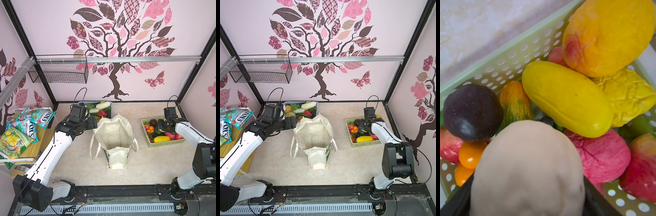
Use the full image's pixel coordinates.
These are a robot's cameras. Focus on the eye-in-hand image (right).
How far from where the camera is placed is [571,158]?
3.11 inches

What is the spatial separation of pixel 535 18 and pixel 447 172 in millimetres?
259

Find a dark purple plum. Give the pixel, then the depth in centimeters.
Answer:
[472, 112], 10.1 centimeters

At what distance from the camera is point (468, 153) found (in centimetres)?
12.3

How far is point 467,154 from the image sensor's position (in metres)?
0.123

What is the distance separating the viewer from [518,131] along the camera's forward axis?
0.245ft

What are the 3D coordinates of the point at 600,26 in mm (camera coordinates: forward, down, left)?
(102, -61, -41)

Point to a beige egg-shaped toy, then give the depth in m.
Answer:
(526,159), 0.066 m

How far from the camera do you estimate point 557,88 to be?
4.81 inches

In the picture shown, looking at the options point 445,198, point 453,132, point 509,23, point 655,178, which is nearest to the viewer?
point 445,198

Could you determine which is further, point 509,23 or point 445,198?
point 509,23

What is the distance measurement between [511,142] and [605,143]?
0.097 meters

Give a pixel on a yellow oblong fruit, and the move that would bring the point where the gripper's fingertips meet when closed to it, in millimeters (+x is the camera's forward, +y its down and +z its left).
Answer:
(566, 99), offset (23, -55, -34)

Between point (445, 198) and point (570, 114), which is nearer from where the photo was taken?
point (445, 198)

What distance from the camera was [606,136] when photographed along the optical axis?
132 mm

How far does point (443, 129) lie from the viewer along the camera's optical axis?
0.138 meters

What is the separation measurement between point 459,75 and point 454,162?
11.2 centimetres

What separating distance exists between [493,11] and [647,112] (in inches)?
10.94

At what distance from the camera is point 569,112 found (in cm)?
11.7

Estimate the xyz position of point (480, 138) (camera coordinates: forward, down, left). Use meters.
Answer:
(0.112, 0.029, 0.068)
